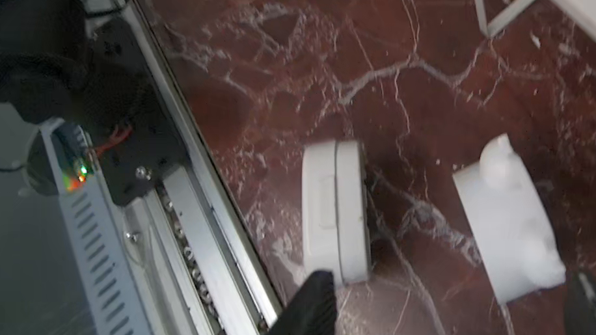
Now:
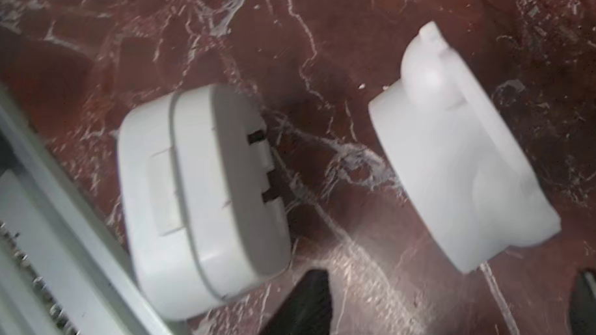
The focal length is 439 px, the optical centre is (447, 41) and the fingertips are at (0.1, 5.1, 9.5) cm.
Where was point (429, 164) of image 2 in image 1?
[492, 225]
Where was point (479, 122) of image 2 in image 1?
[529, 203]
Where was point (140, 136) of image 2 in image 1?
[317, 163]
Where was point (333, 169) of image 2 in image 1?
[408, 217]
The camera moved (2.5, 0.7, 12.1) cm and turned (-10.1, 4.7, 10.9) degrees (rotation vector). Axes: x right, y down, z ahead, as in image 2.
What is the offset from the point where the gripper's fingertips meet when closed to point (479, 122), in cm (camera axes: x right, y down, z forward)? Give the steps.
Same point in image 1: (529, 203)
Lens distortion: small, but non-square pixels can throw off triangulation
Estimated depth: about 15.8 cm
Right of the camera: about 1.2 cm
Down from the camera: about 2.7 cm
From the fingertips = (right, down, depth) - fingertips = (1.2, 2.7, 15.8) - (0.1, 5.1, 9.5) = (1.1, -2.4, 6.3) cm
Between the fingers? no
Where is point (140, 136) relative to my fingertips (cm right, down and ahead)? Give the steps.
Same point in image 1: (317, 163)
Lens distortion: small
Corrected for the turn = (317, 163) rotated by (10.1, -4.7, -10.9) degrees = (301, 110)
Parallax in x = 301 - 140 = 161 px
Pixels from centre = 301 - 447 = -146 px
Depth = (focal length * move right - pixels from centre * move ahead) / parallax = (439 * 2.5 - (-146) * 12.1) / 161 = (1097.5 - (-1766.6)) / 161 = 2864.1 / 161 = 17.8 cm
Right of the camera: about -12.4 cm
Down from the camera: about 3.6 cm
From the fingertips = (right, down, depth) - fingertips = (-12.4, 3.6, 17.8) - (0.1, 5.1, 9.5) = (-12.5, -1.5, 8.3) cm
Between the fingers? no
